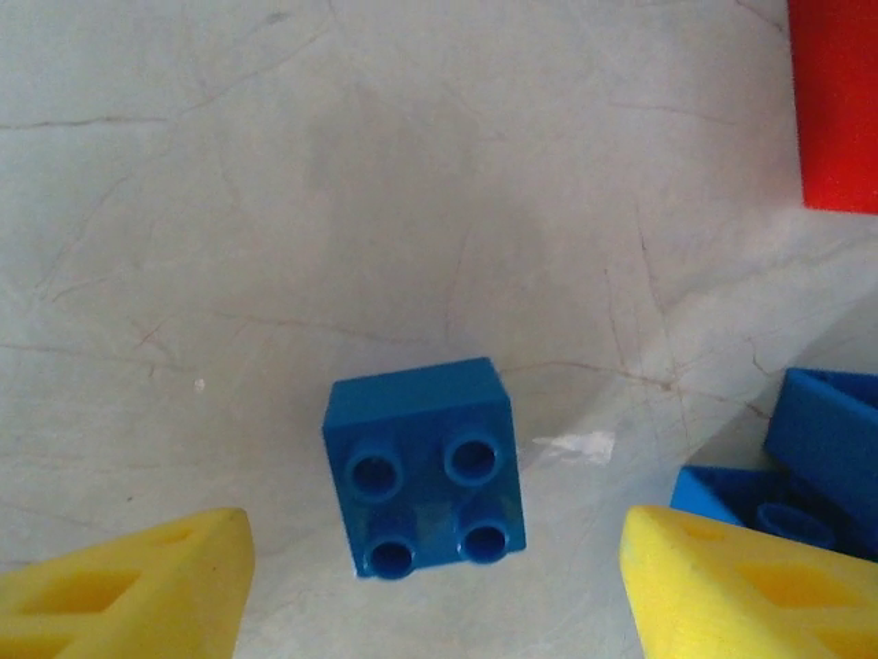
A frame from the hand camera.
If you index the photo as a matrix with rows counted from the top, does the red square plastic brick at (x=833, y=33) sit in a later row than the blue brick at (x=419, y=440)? No
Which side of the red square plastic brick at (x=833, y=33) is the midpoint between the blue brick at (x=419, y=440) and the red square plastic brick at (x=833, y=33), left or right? Left
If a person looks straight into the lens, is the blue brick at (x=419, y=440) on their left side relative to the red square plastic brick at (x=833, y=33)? No
